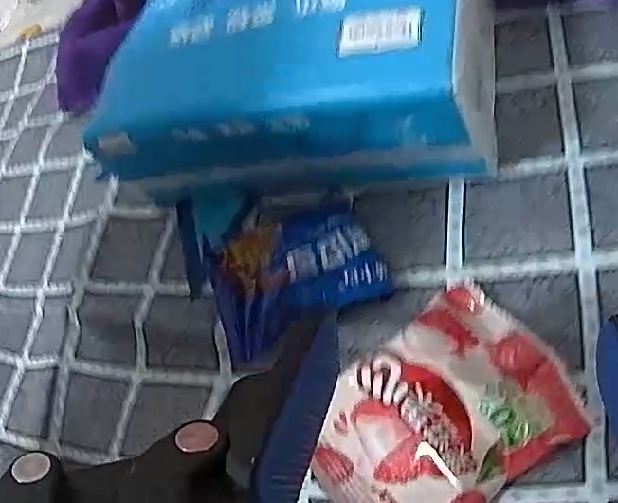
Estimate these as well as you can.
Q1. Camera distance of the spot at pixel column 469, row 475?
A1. The camera sees the spot at pixel column 469, row 475 at a depth of 139 mm.

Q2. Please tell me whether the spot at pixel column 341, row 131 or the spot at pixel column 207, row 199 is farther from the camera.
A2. Comparing the spot at pixel column 341, row 131 with the spot at pixel column 207, row 199, the object at greater depth is the spot at pixel column 207, row 199.

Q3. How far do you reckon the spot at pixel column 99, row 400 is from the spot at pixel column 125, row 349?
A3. The straight-line distance between the spot at pixel column 99, row 400 and the spot at pixel column 125, row 349 is 25 mm.

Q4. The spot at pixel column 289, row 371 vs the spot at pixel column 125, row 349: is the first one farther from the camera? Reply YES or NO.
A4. NO

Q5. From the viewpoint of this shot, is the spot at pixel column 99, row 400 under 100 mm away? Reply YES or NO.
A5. NO

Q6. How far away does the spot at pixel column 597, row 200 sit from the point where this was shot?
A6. The z-distance from the camera to the spot at pixel column 597, row 200 is 174 mm.

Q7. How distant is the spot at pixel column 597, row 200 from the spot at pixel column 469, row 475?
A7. The spot at pixel column 469, row 475 and the spot at pixel column 597, row 200 are 99 mm apart.

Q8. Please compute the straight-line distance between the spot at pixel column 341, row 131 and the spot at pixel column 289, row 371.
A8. The vector from the spot at pixel column 341, row 131 to the spot at pixel column 289, row 371 has a length of 102 mm.

